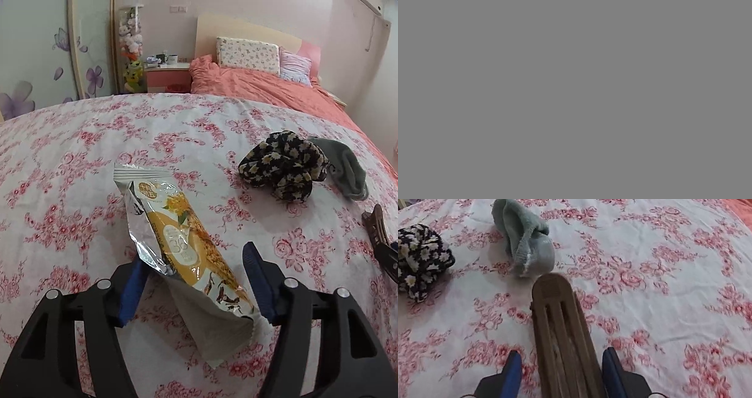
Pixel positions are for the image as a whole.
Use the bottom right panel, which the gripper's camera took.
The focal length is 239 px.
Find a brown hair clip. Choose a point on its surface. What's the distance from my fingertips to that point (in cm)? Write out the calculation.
Where the fingertips would meet: pixel (564, 365), depth: about 12.9 cm
Brown hair clip: pixel (570, 376), depth: about 11.3 cm
Ahead = object depth - fingertip depth = 11.3 - 12.9 = -1.6 cm
Right of the fingertips: about 0.3 cm
Down from the fingertips: about 0.1 cm
Distance = sqrt(ahead^2 + right^2 + down^2) = sqrt((-1.6)^2 + 0.3^2 + 0.1^2) = 1.6 cm
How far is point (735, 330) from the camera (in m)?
0.127
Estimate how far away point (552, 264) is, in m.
0.163
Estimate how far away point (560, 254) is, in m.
0.192
